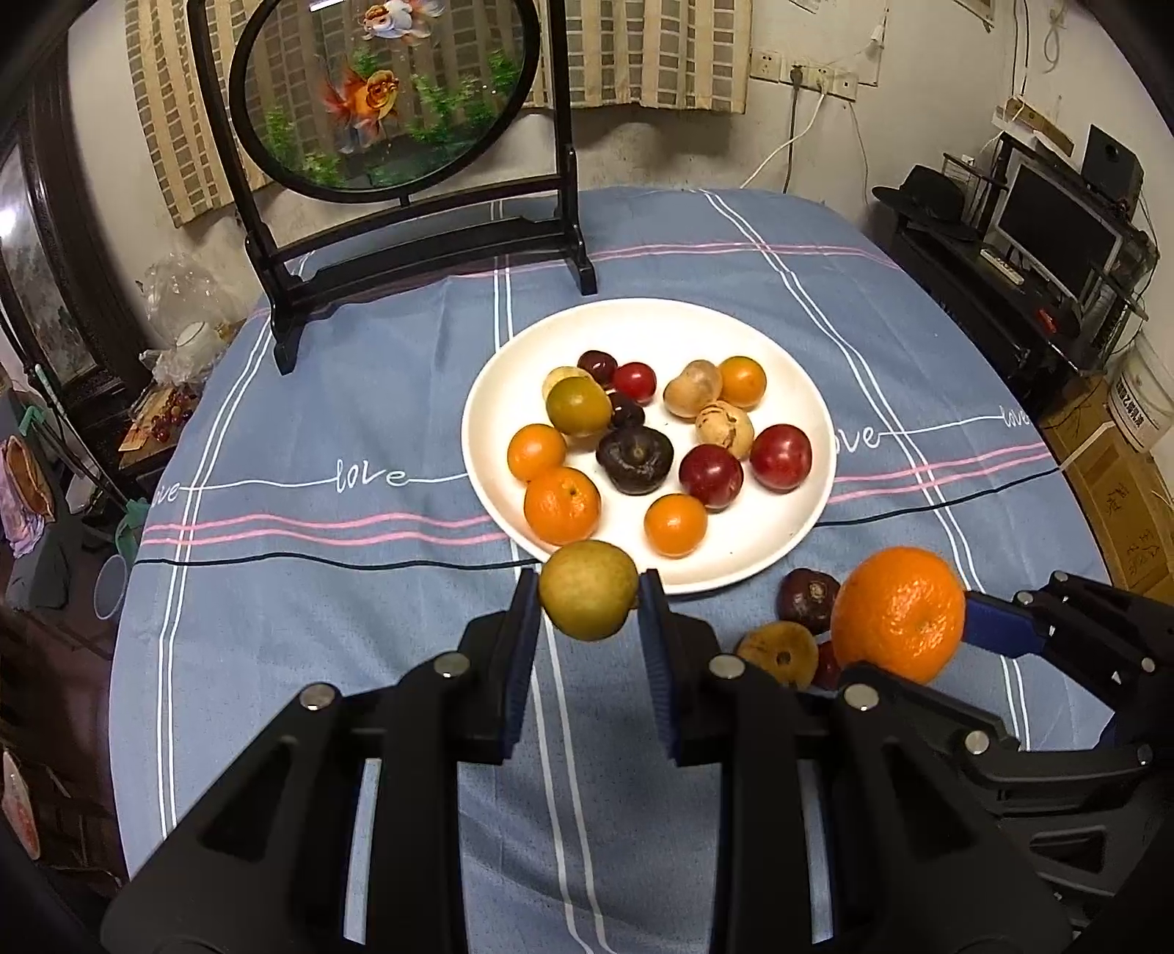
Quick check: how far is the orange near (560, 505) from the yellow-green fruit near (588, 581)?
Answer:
The straight-line distance between the orange near (560, 505) and the yellow-green fruit near (588, 581) is 0.138 metres.
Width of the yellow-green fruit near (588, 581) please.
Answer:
The yellow-green fruit near (588, 581) measures 0.024 metres across.
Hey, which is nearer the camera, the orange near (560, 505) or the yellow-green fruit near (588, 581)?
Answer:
Of the orange near (560, 505) and the yellow-green fruit near (588, 581), the one in front from the camera's view is the yellow-green fruit.
